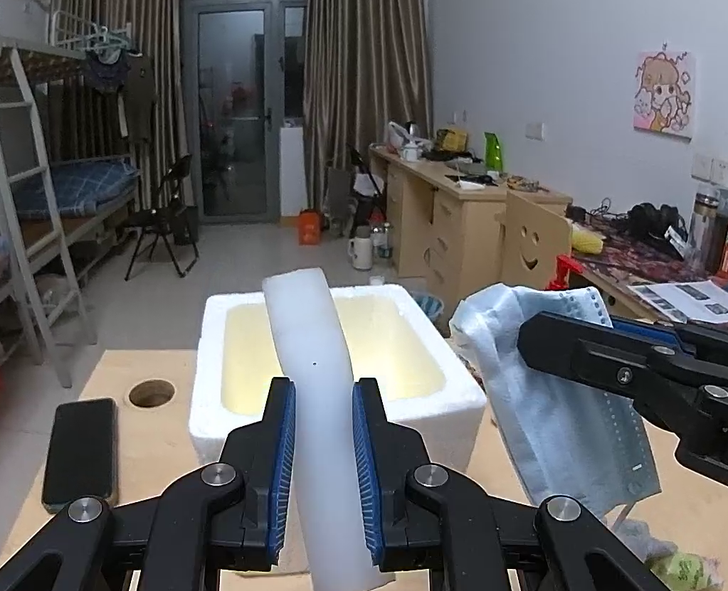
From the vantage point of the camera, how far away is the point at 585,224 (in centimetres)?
131.7

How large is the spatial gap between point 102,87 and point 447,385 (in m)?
2.766

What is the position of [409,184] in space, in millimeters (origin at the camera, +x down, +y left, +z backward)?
(-636, -269, -2472)

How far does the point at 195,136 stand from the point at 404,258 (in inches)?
82.39

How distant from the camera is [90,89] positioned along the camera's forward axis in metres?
2.831

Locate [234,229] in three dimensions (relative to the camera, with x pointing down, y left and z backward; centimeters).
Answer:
(-56.4, 110.4, -361.0)

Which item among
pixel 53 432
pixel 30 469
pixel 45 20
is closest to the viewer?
pixel 53 432

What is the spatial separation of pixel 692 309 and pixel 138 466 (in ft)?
3.277

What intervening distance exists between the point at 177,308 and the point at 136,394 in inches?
75.10

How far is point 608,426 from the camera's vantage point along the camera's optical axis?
12.6 centimetres

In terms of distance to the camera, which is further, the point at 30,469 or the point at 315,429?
the point at 30,469

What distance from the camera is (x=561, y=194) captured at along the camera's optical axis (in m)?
1.834

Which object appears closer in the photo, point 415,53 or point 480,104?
point 480,104

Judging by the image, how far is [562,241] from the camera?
98.1 cm

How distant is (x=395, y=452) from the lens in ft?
0.303

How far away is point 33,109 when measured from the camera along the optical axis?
1.337 m

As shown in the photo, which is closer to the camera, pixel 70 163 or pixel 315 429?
pixel 315 429

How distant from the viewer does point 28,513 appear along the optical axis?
274mm

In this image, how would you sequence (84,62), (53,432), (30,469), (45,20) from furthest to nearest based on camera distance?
(45,20), (84,62), (30,469), (53,432)

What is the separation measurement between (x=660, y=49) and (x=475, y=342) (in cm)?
162.6

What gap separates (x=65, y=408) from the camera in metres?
0.399

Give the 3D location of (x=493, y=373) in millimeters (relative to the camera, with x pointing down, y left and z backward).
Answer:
(25, -42, -136)

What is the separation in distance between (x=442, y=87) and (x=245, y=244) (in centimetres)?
198.0
